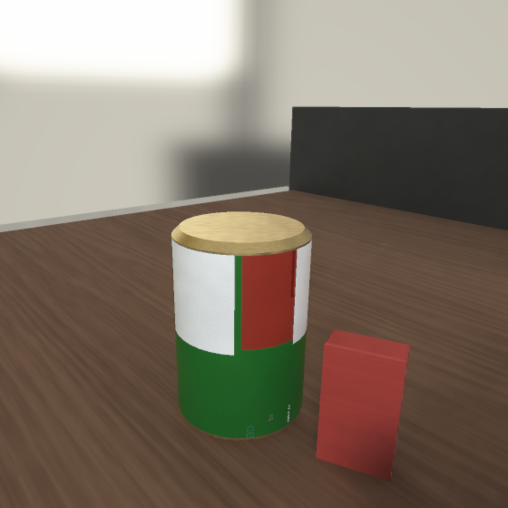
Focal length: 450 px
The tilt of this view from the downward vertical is 72 degrees.
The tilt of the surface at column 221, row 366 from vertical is 0 degrees.
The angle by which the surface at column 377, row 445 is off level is 90 degrees.
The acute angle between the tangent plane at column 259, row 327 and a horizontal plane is 90 degrees.
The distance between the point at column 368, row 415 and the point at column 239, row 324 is 7.3 cm.
